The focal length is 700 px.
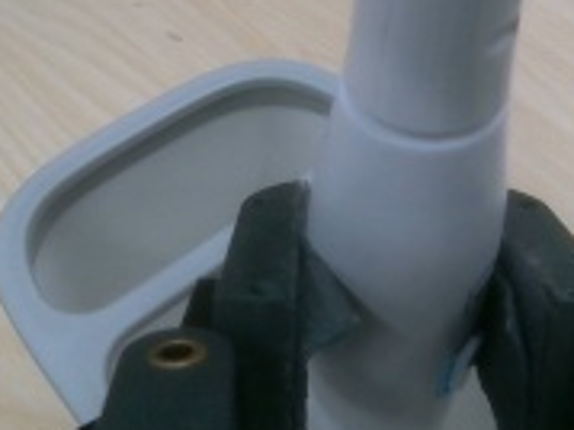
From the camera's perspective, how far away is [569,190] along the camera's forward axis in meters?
0.265

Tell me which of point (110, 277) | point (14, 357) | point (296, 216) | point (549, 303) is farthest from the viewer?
point (14, 357)

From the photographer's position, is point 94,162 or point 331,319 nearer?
point 331,319

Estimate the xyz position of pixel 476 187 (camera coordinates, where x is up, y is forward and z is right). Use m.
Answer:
(0.003, 0.082, 0.023)

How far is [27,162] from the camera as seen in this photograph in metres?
0.283

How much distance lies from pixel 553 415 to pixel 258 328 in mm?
34

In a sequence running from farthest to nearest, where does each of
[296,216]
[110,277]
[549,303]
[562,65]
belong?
[562,65], [110,277], [296,216], [549,303]

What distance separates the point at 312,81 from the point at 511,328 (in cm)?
7.8

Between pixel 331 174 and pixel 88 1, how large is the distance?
11.72 inches

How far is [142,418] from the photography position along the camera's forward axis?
6.2 cm

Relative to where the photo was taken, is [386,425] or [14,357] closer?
[386,425]

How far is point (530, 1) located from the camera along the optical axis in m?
0.336

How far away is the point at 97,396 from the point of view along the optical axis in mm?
102

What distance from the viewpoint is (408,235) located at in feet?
0.274

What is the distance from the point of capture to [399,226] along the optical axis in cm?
8.3

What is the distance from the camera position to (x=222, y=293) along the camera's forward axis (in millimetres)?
76

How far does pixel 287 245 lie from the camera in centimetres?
8.6

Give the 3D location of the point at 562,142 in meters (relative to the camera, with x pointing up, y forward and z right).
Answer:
(0.030, 0.280, 0.114)

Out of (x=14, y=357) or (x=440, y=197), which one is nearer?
(x=440, y=197)

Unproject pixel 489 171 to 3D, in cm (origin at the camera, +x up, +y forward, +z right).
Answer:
(0.5, 8.2, 2.4)

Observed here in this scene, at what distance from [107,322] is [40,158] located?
7.47 inches

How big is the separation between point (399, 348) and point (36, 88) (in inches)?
10.21
